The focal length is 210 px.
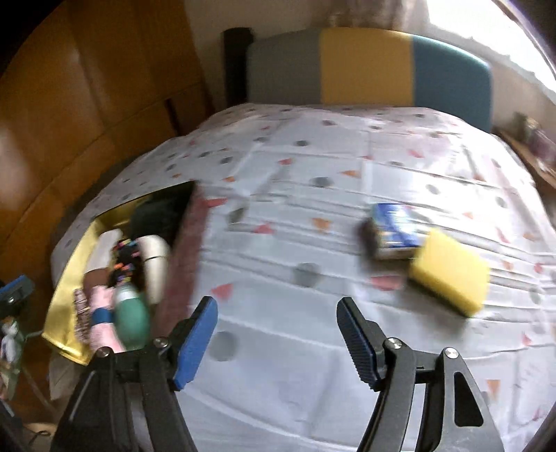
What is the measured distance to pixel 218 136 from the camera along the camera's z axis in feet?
1.782

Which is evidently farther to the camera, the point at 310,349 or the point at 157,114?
the point at 157,114

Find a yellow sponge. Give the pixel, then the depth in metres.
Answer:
(448, 271), 0.169 metres

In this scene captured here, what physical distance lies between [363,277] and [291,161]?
268 mm

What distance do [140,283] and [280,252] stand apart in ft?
0.631

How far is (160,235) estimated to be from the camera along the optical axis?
10.04 inches

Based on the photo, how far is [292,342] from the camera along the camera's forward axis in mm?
182

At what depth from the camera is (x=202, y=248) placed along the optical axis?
275 mm

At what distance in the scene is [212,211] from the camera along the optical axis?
322 millimetres

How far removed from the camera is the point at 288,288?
0.220m

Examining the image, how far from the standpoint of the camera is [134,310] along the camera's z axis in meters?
0.183

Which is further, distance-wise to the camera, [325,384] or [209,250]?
[209,250]

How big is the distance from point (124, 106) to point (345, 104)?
106.5 centimetres

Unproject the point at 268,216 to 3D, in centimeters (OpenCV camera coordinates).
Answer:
(-1.1, -3.5, 29.2)

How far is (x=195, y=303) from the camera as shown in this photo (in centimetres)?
22.0

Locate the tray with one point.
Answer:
[70, 278]

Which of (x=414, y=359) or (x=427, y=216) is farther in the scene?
(x=427, y=216)

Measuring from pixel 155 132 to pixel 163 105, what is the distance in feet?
0.583

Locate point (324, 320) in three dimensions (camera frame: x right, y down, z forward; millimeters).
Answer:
(46, 75, 193)
